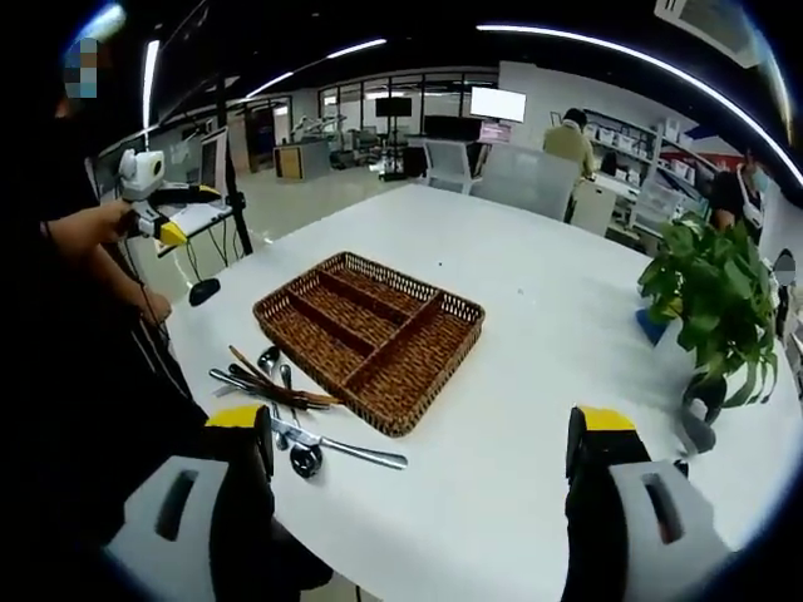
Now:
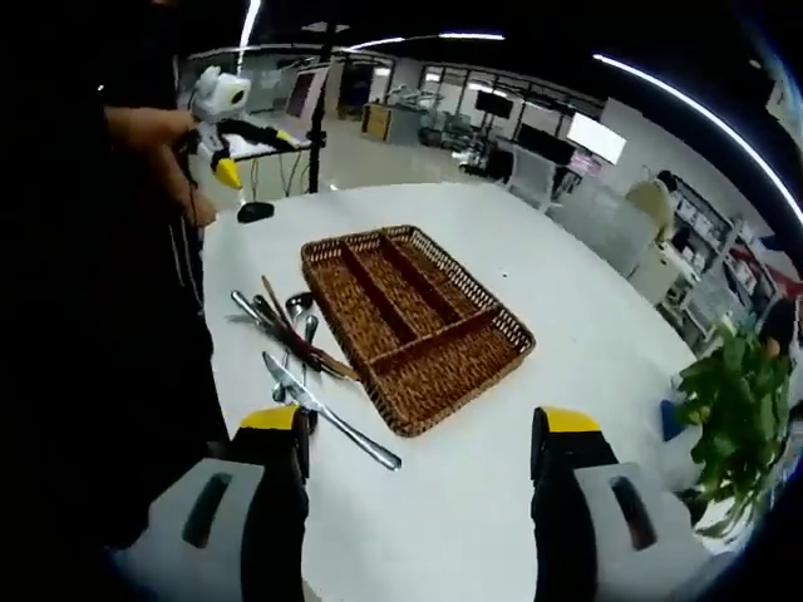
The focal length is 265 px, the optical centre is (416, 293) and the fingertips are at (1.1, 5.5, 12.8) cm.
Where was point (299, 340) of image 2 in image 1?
[280, 390]
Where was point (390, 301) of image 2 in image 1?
[343, 326]
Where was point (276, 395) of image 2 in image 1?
[279, 444]
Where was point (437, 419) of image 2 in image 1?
[418, 410]
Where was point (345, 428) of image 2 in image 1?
[346, 449]
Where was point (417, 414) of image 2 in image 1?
[401, 413]
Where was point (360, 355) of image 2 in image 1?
[333, 381]
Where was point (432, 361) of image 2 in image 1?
[399, 364]
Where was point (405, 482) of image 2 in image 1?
[412, 474]
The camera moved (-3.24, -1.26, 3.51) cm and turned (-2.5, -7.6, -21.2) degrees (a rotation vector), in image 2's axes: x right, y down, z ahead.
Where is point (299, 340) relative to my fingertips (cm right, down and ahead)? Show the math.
Match in image 1: (280, 390)
Lens distortion: too large to triangulate
Estimated depth: about 33.2 cm
Right of the camera: about -15.9 cm
Down from the camera: about 6.5 cm
From the fingertips = (right, down, depth) - fingertips = (-15.9, 6.5, 33.2) - (1.1, 5.5, 12.8) = (-17.0, 1.0, 20.4) cm
Between the fingers? no
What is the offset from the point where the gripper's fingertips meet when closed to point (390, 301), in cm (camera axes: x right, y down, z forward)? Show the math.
Match in image 1: (343, 326)
Lens distortion: too large to triangulate
Estimated depth: about 38.9 cm
Right of the camera = (x - centre x) * depth / focal length = (390 - 416) * 38.9 / 265 = -3.8 cm
Down from the camera = (y - centre y) * depth / focal length = (301 - 293) * 38.9 / 265 = 1.2 cm
From the fingertips = (right, down, depth) - fingertips = (-3.8, 1.2, 38.9) - (1.1, 5.5, 12.8) = (-4.9, -4.3, 26.1) cm
Between the fingers? no
